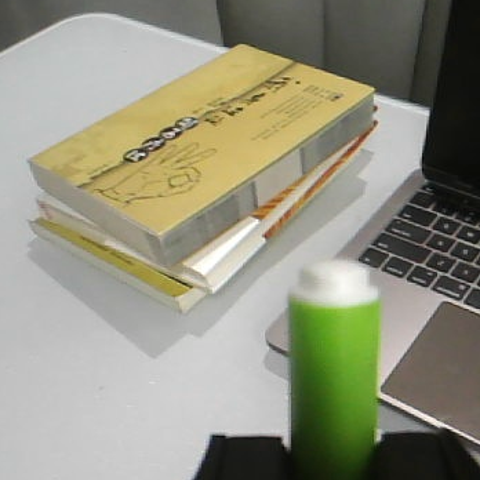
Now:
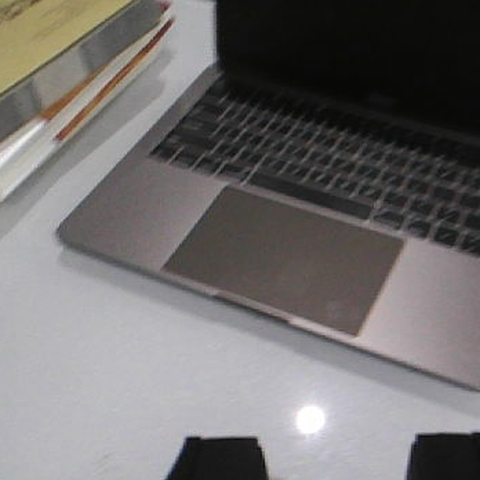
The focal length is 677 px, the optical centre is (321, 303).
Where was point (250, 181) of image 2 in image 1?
[469, 299]
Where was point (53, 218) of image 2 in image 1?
[258, 316]
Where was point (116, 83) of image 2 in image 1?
[323, 182]
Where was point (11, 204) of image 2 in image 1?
[217, 297]
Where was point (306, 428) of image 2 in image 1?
out of view
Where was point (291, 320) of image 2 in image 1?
out of view
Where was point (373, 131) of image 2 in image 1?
out of view
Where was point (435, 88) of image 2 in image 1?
out of view
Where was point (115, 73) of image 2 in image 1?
[324, 173]
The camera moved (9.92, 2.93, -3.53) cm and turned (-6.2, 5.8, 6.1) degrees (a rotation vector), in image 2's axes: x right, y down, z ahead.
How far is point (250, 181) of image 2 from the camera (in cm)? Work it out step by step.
Match in image 1: (469, 299)
Lens distortion: small
Corrected for the turn = (469, 299) rotated by (6.2, -5.8, -6.1) degrees = (394, 214)
Disparity in x = 394 − 250 = 144 px
Pixels from centre = 394 − 321 = 73 px
Depth = (focal length × move right − pixels from centre × move ahead) / disparity = (677 × 9.92 − 73 × (-3.53)) / 144 = (6715.84 − (-257.69)) / 144 = 6973.53 / 144 = 48.4 cm
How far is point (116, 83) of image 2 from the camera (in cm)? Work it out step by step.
Match in image 1: (323, 182)
Lens distortion: small
Corrected for the turn = (323, 182) rotated by (6.2, -5.8, -6.1) degrees = (236, 108)
Disparity in x = 236 − 116 = 120 px
Pixels from centre = 236 − 321 = -85 px
Depth = (focal length × move right − pixels from centre × move ahead) / disparity = (677 × 9.92 − (-85) × (-3.53)) / 120 = (6715.84 − 300.05) / 120 = 6415.79 / 120 = 53.5 cm
